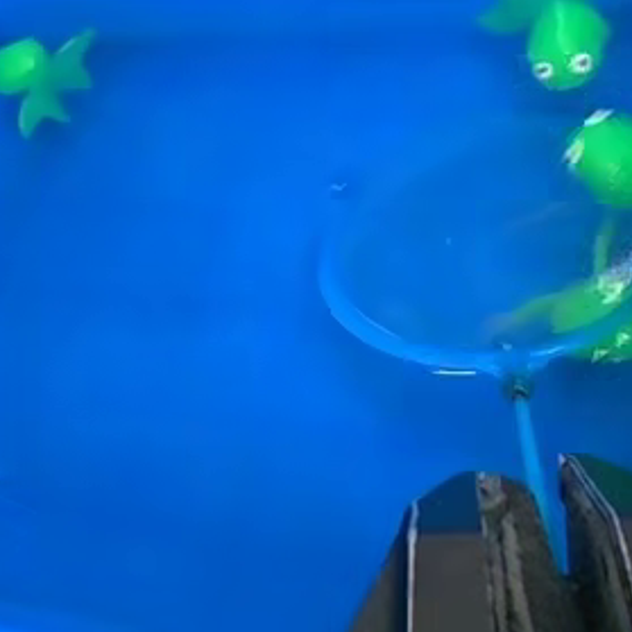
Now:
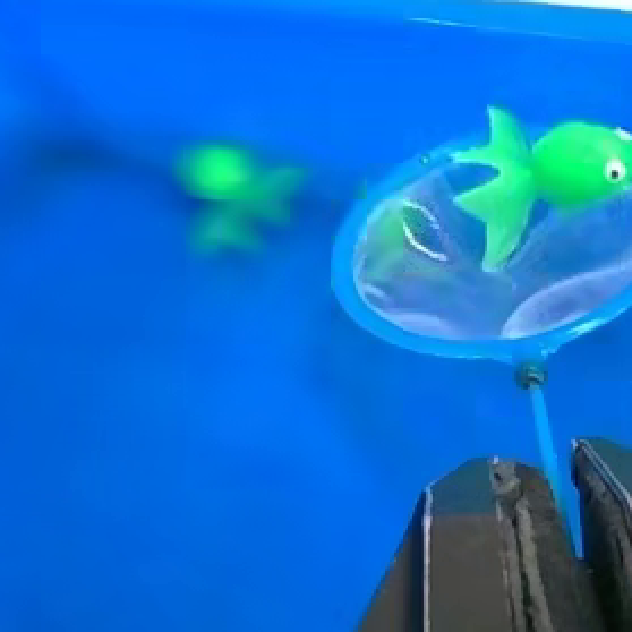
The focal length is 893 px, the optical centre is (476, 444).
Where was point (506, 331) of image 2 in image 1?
moved
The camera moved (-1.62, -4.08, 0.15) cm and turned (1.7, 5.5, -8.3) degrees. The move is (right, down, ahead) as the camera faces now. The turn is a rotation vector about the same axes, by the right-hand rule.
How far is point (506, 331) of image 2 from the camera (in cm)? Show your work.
Same point in image 1: it moved, so can't triangulate
Depth by eye ≈ 17.8 cm
